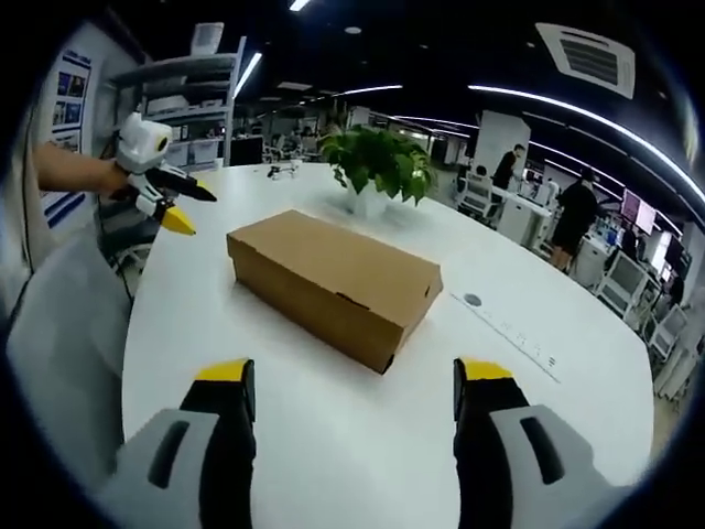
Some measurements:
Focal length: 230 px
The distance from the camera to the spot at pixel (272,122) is 564 cm.
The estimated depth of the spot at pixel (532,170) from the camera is 406 cm.
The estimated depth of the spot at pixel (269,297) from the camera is 33 cm.
